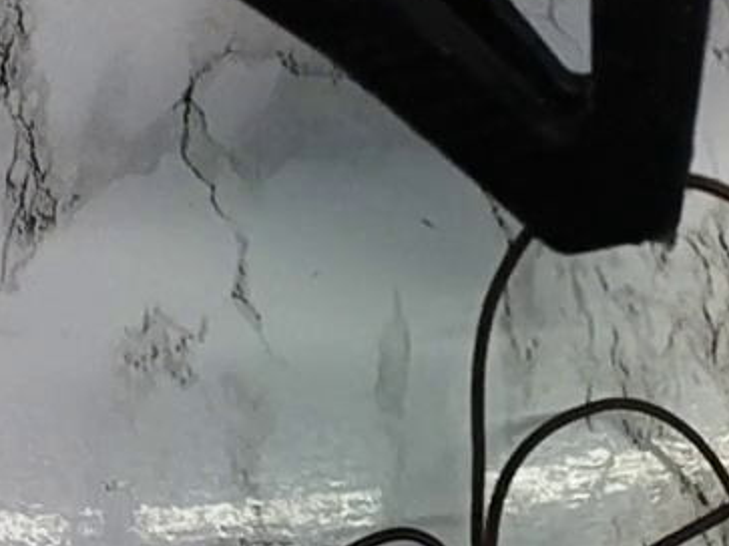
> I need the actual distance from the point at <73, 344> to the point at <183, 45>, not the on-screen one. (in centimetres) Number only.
6.6
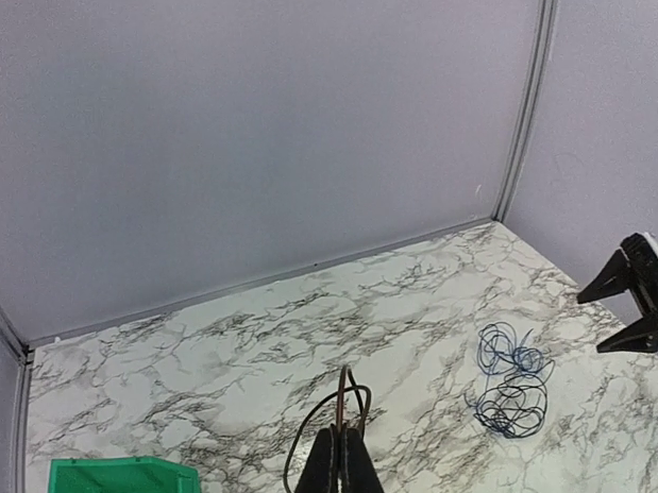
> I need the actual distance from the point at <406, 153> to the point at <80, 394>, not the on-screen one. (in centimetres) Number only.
72.9
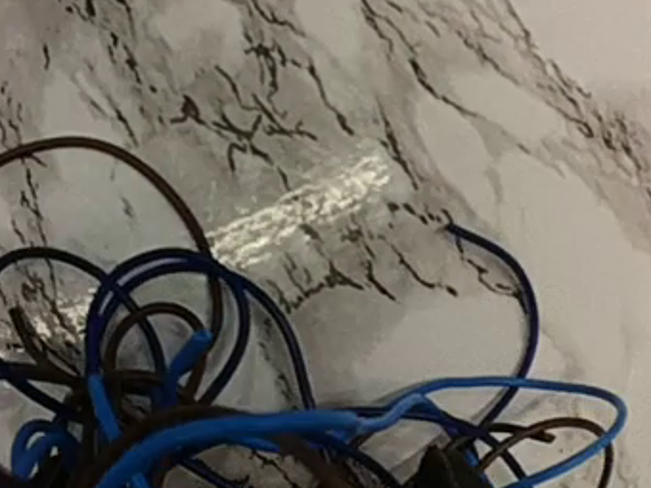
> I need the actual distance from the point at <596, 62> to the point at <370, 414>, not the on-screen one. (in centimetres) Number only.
9.5
